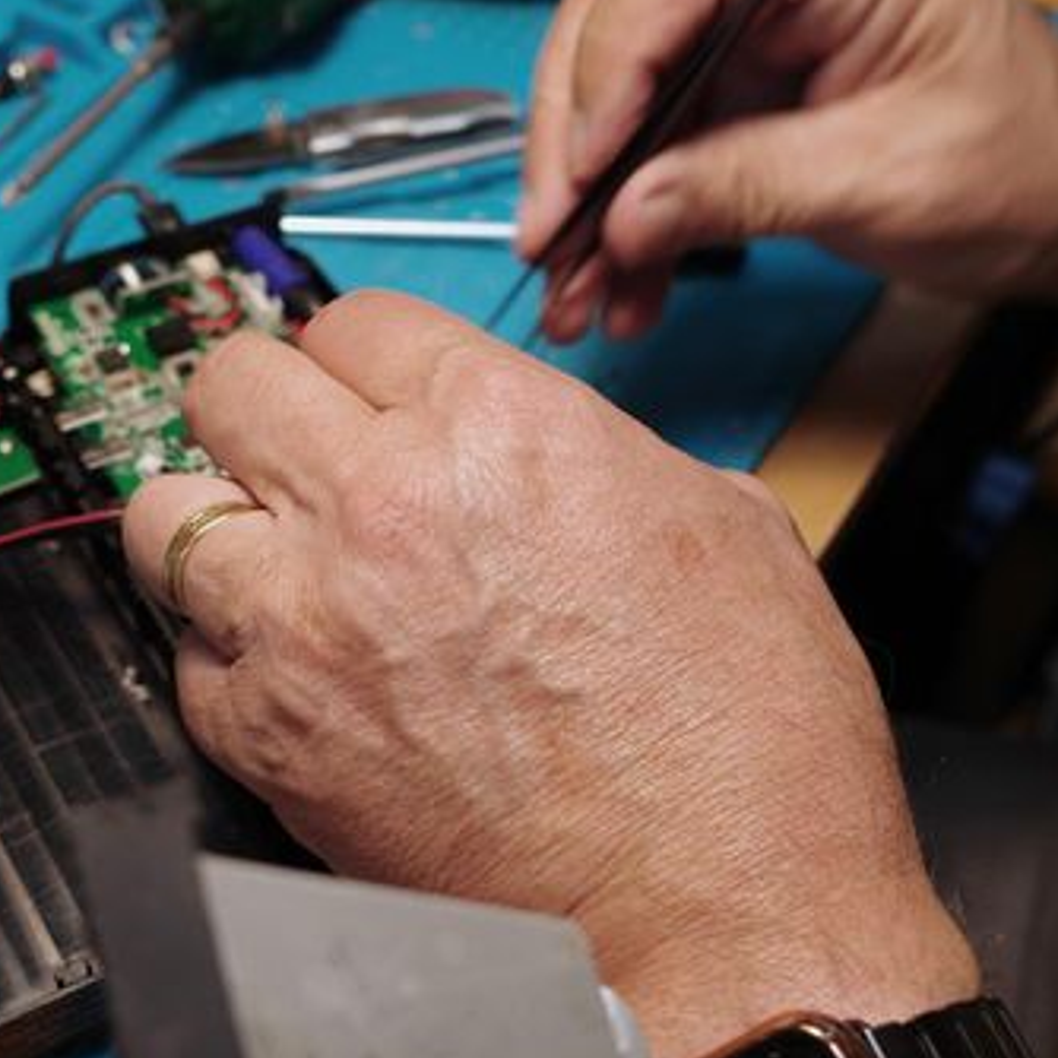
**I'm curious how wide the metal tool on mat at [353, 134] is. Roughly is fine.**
14 millimeters

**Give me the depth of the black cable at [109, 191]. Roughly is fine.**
438 millimeters

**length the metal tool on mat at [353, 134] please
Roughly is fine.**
84 millimeters

